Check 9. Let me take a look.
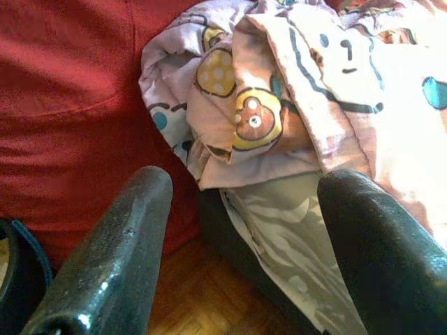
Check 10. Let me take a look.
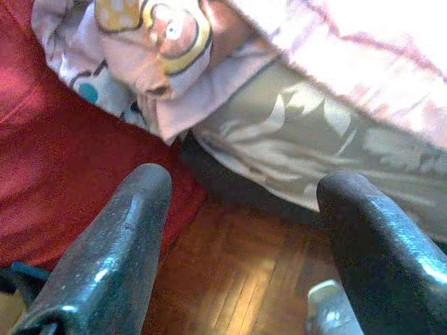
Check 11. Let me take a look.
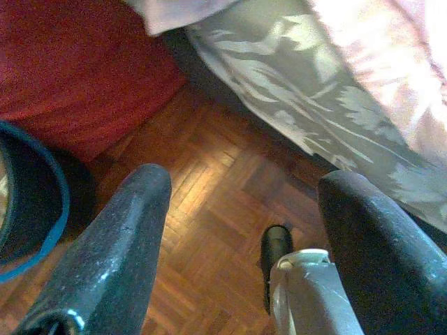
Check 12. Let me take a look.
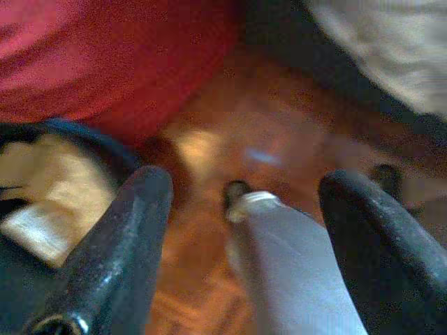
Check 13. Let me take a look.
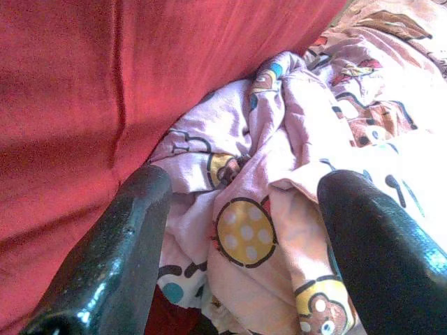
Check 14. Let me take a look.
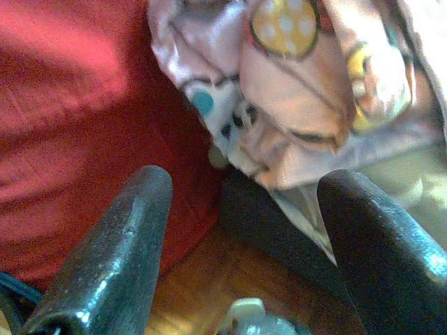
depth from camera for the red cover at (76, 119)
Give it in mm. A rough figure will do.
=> Approx. 263 millimeters
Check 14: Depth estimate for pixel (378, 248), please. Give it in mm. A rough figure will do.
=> Approx. 68 millimeters
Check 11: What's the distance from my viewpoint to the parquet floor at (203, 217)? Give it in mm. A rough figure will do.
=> Approx. 666 millimeters
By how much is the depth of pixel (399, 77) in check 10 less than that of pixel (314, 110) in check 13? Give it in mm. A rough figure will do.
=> 187 millimeters
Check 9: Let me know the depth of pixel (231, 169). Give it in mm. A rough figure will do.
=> Approx. 364 millimeters
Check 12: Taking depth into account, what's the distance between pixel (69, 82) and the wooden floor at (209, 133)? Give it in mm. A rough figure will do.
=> Approx. 356 millimeters
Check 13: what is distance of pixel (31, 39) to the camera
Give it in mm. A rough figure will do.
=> Approx. 99 millimeters
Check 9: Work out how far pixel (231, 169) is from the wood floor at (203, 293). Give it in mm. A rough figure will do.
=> Approx. 418 millimeters
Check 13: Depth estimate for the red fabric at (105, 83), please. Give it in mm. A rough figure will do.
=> Approx. 146 millimeters
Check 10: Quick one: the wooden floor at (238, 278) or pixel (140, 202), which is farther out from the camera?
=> The wooden floor at (238, 278)
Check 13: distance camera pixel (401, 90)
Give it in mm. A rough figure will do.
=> Approx. 543 millimeters
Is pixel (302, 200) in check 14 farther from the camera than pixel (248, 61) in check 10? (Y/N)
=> Y
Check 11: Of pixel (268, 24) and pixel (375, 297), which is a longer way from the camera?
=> Pixel (268, 24)
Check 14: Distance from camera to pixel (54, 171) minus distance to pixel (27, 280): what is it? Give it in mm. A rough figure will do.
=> Approx. -59 millimeters
